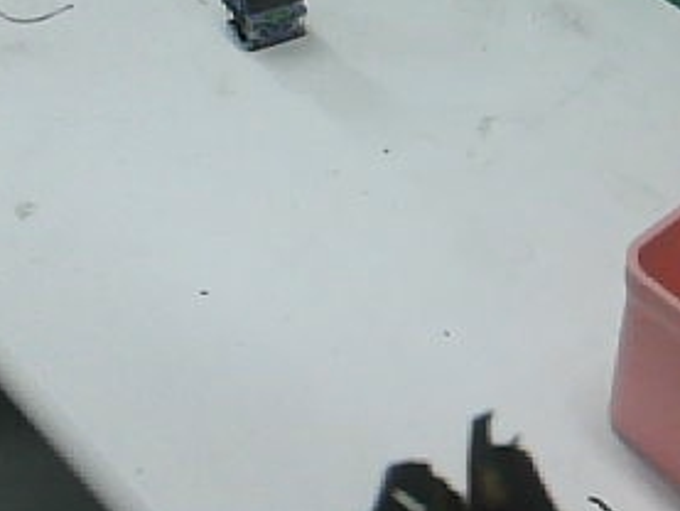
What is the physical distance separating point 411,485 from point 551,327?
16.95 inches

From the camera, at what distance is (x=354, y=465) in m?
0.484

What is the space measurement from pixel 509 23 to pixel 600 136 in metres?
0.097

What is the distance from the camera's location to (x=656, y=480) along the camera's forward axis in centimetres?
48.1

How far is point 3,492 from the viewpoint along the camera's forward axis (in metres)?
1.291

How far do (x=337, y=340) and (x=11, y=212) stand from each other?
162 millimetres

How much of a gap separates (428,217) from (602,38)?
6.64 inches

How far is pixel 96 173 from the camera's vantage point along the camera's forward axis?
1.899ft

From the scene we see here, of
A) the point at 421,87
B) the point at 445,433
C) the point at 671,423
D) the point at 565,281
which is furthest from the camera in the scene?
the point at 421,87

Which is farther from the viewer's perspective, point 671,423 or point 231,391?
point 231,391

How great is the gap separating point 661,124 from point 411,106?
0.426ft

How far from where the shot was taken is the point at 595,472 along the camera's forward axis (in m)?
0.482

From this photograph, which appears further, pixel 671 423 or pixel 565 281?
pixel 565 281

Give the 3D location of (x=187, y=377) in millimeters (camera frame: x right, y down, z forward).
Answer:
(-62, 50, 508)

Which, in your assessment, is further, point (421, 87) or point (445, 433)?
point (421, 87)

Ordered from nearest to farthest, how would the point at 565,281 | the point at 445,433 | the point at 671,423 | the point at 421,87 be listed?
the point at 671,423 < the point at 445,433 < the point at 565,281 < the point at 421,87

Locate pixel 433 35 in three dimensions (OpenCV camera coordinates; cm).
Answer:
(5.1, -12.0, 65.3)

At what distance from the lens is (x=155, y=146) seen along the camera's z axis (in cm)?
59.2

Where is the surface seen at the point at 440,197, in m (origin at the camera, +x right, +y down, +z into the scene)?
(0.048, -0.028, 0.576)

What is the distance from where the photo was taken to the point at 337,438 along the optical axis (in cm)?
49.2

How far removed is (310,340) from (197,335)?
4.8 centimetres

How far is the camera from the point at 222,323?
1.726 ft

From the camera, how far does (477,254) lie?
555 mm
